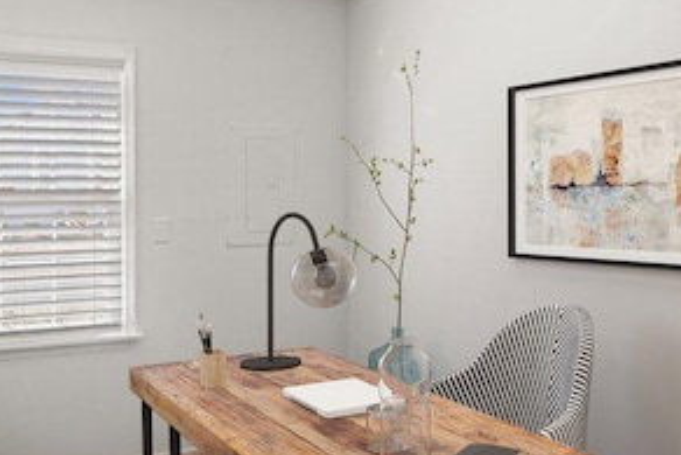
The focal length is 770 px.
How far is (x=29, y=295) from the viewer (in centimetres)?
357

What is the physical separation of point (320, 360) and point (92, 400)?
1.47 m

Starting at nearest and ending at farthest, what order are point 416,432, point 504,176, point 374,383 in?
point 416,432
point 374,383
point 504,176

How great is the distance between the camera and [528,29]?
343 cm

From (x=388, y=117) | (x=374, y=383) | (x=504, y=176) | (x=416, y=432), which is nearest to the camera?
(x=416, y=432)

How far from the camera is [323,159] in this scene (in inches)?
176

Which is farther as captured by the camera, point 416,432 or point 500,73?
point 500,73

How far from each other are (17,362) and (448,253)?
7.10 feet

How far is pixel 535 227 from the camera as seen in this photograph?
11.0 ft

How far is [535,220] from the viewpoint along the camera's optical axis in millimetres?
3352

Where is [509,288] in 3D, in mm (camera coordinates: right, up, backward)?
(714, -273, -3498)

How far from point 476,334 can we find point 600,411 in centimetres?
73

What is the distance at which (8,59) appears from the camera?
352 cm

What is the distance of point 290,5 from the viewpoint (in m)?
4.36

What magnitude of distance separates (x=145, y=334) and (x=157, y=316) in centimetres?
12

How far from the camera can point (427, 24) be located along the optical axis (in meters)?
3.97

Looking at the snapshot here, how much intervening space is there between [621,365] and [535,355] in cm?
32

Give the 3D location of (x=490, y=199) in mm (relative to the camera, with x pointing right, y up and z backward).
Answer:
(647, 115, -3595)

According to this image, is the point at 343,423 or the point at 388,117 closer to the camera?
the point at 343,423

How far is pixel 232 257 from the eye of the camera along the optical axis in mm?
4137

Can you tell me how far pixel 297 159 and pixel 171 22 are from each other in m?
1.01

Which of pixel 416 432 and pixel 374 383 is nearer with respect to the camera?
pixel 416 432

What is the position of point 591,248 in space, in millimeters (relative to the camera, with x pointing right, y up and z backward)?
(931, -90, -3123)
